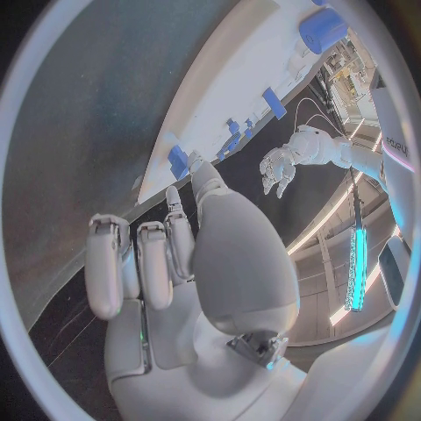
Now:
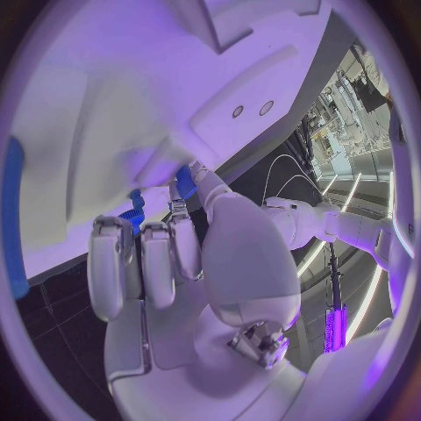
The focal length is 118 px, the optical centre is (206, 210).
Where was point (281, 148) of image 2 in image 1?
[304, 91]
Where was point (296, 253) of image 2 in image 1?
[324, 190]
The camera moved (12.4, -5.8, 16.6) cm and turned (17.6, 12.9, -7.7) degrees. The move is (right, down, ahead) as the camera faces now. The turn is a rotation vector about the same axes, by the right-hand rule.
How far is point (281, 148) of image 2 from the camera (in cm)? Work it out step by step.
Match in image 1: (304, 91)
Lens distortion: too large to triangulate
Depth ≈ 61.4 cm
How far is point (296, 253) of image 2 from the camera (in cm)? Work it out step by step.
Match in image 1: (324, 190)
Lens distortion: too large to triangulate
Depth ≈ 107.7 cm
